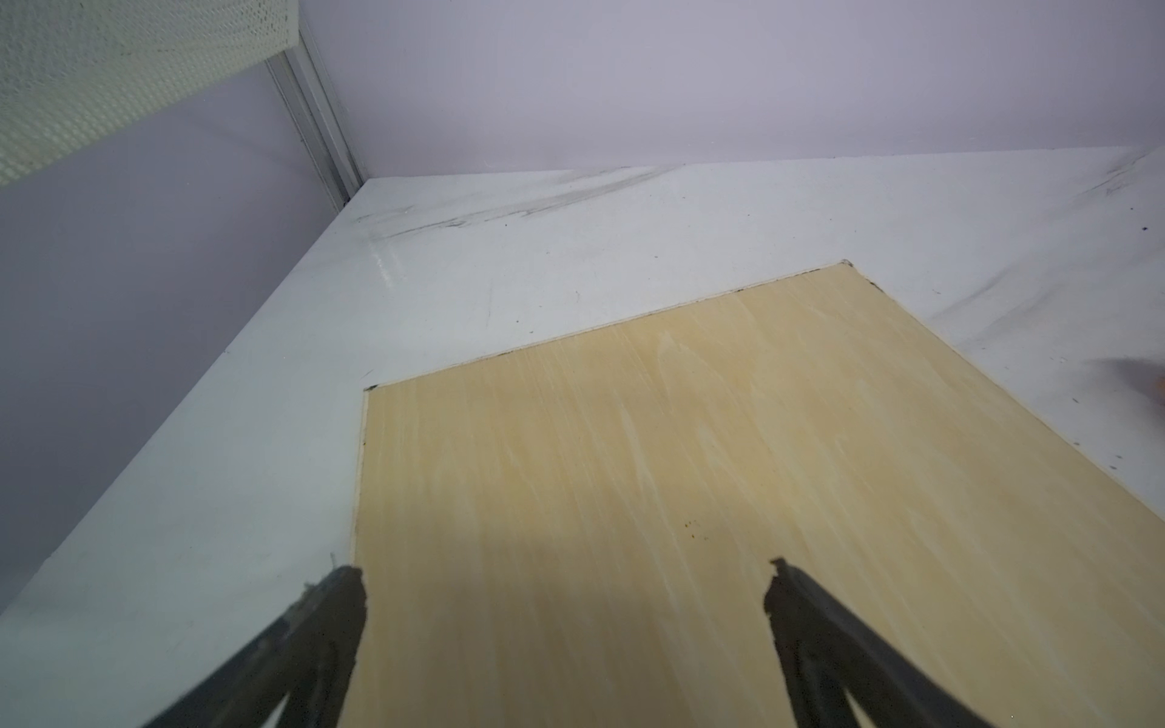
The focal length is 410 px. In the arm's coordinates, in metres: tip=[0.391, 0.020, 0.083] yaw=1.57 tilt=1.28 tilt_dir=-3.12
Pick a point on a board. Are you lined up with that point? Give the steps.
Board: pixel (592, 478)
Going straight down, the gripper lands at: (591, 662)
Offset right in the picture ≈ 0.002 m
Offset up in the picture ≈ 0.064 m
Picture right, in the arm's axes = (cos(yaw), sin(yaw)) = (cos(1.57), sin(1.57)) = (0.001, 1.000)
Picture up, in the arm's axes = (-sin(yaw), cos(yaw)) = (-1.000, 0.001)
Move = offset right · picture right + offset up · picture up = 0.002 · (0.001, 1.000) + 0.064 · (-1.000, 0.001) = (-0.064, 0.002) m
Target = tip + move = (0.391, 0.020) + (-0.064, 0.002) = (0.327, 0.022) m
Distance to move = √((-0.064)² + 0.002²) = 0.064 m
Lined up (within 0.02 m)? 0.064 ≥ 0.02, so no
